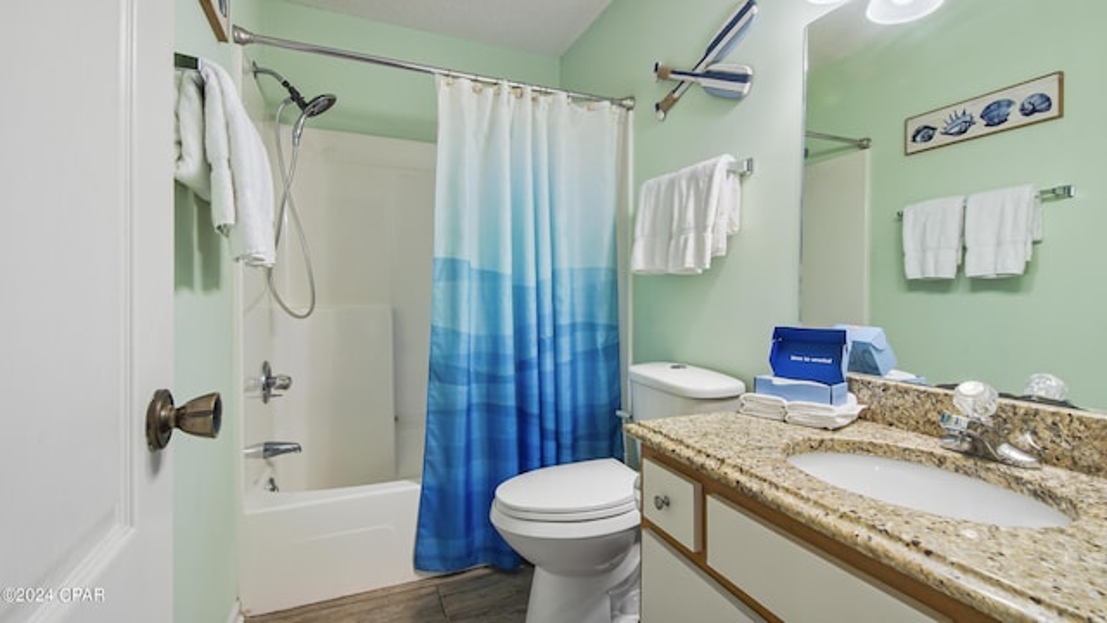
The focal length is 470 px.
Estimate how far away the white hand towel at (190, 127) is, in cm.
91.2
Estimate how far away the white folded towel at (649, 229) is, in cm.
167.2
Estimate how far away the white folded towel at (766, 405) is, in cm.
103.4
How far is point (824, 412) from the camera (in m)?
0.975
